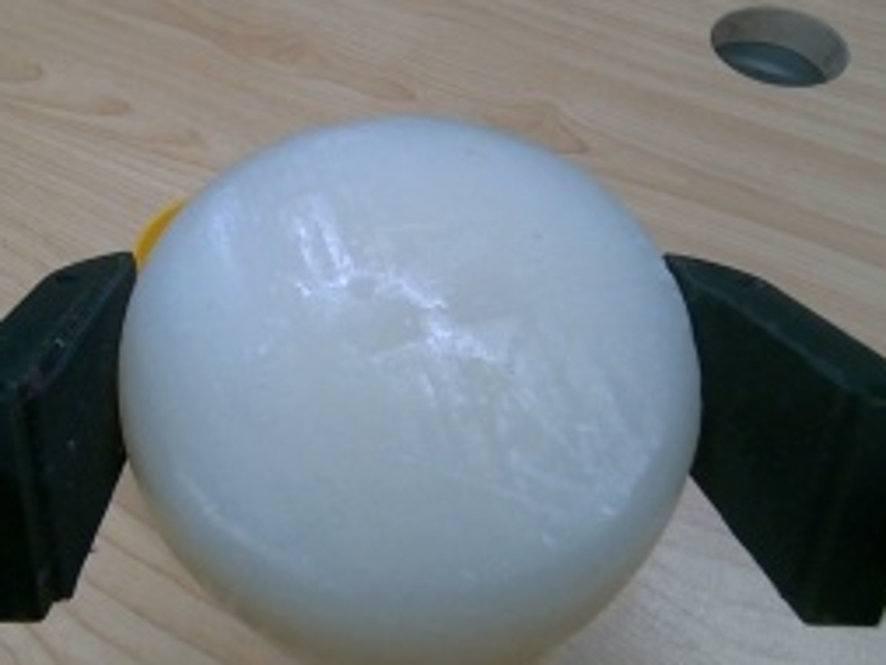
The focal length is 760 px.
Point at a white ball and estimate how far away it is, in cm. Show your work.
Position in the image: (411, 365)
Edge pixels: (120, 399), (698, 399)
Size in the image = 698 - 120 = 578 px
Physical size ≈ 6.0 cm
Distance = focal length × physical size / size in the image = 760 × 6.0 / 578 = 7.9 cm
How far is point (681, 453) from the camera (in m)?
0.08
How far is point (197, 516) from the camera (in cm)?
7.4
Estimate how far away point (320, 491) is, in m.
0.07
